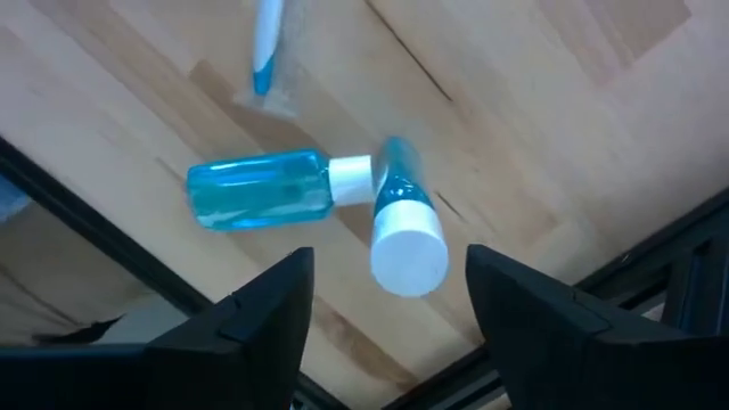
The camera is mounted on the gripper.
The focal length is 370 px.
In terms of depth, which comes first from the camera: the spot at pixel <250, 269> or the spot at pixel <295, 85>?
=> spot at pixel <295, 85>
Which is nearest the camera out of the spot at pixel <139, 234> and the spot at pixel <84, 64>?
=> spot at pixel <84, 64>
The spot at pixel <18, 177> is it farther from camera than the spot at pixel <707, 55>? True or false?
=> True
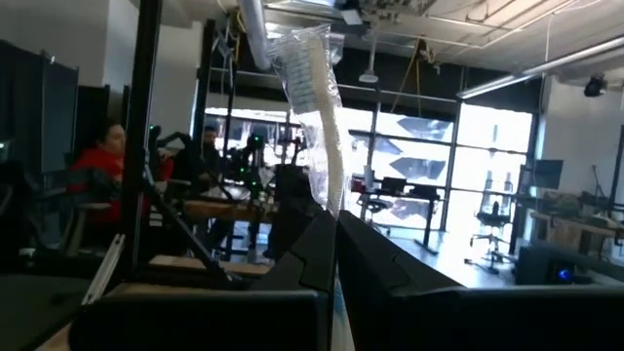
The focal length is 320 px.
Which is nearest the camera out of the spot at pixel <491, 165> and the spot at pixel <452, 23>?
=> spot at pixel <452, 23>
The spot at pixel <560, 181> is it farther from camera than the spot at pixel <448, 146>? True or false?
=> False
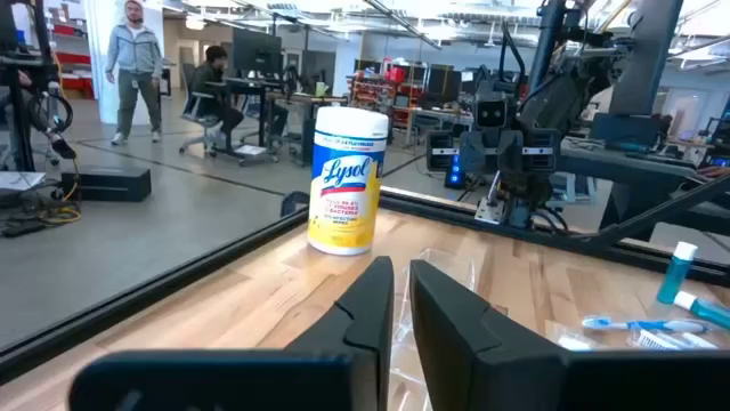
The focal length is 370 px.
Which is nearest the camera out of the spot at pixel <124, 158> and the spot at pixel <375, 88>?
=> spot at pixel <124, 158>
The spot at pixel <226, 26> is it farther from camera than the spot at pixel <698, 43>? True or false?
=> True
